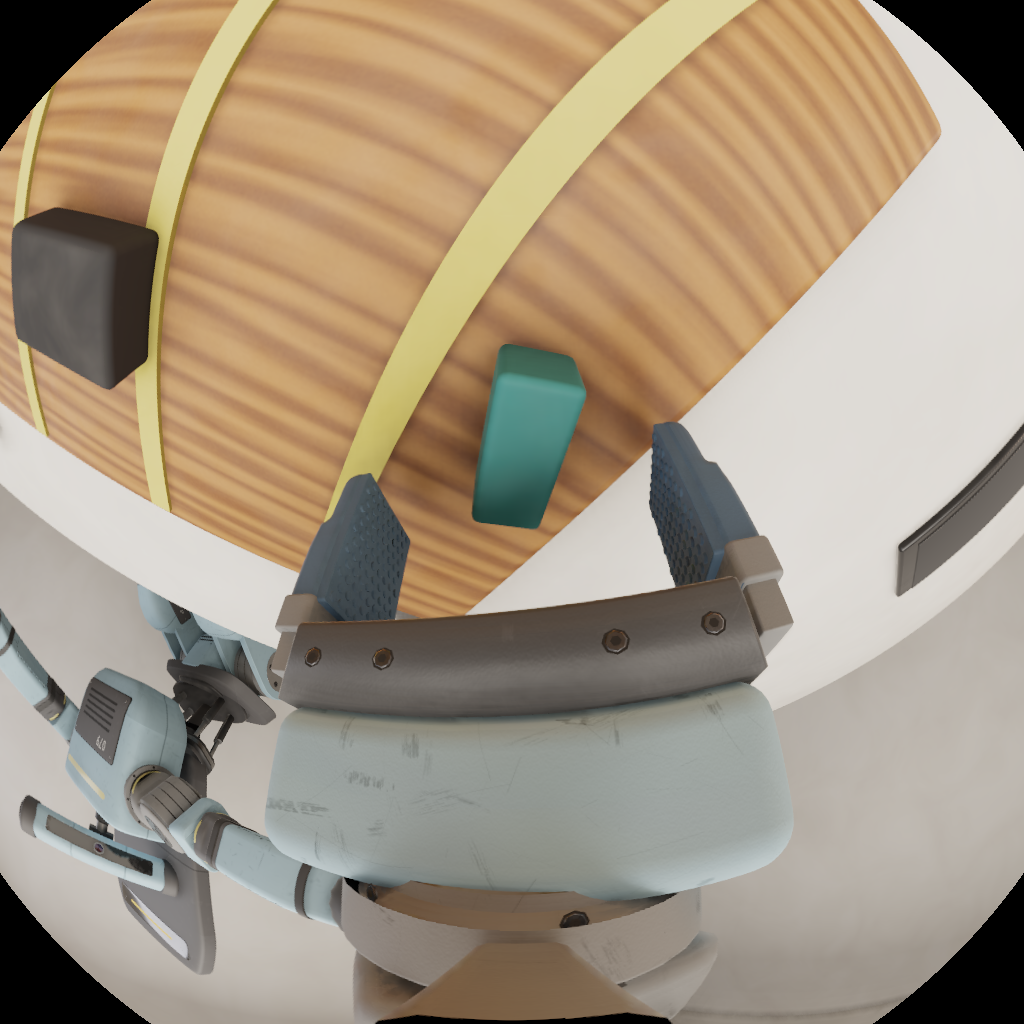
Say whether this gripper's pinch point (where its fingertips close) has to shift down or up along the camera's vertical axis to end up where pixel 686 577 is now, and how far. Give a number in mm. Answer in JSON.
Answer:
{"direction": "down", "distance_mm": 27}

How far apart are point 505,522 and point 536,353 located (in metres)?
0.060

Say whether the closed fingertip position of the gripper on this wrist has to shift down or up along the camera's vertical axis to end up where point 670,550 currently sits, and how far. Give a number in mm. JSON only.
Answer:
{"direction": "down", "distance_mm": 20}

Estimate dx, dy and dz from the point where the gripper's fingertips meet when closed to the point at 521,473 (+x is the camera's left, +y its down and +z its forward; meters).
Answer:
(-0.002, -0.004, -0.011)

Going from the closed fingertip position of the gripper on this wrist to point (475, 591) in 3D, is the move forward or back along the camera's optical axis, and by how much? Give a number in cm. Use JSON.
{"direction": "forward", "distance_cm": 9.0}

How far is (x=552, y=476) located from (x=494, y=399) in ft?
0.108

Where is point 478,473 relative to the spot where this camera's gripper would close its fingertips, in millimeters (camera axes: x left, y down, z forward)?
(13, -5, -7)

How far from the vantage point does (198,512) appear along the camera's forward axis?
0.565 feet

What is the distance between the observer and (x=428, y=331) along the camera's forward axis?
10.9 centimetres

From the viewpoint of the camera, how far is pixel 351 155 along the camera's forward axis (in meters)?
0.067

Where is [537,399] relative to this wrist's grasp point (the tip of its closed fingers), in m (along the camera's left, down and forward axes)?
(-0.006, -0.023, -0.030)

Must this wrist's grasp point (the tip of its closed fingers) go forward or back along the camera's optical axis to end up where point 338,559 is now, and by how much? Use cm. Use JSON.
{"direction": "back", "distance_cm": 3.3}

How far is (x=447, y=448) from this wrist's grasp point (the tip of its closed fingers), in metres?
0.036

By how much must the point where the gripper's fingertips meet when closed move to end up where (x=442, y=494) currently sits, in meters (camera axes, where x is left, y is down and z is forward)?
(0.032, 0.000, 0.034)

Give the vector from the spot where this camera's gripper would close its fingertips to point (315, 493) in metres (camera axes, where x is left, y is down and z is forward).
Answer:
(0.095, -0.001, 0.032)

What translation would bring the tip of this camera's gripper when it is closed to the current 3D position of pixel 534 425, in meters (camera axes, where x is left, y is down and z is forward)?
(-0.005, -0.017, -0.024)

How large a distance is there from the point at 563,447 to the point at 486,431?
0.078 ft

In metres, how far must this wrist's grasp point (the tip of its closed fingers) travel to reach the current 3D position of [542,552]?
0.105

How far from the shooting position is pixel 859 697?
1108 mm

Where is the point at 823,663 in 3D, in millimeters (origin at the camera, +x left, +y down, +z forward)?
(-581, 283, 495)
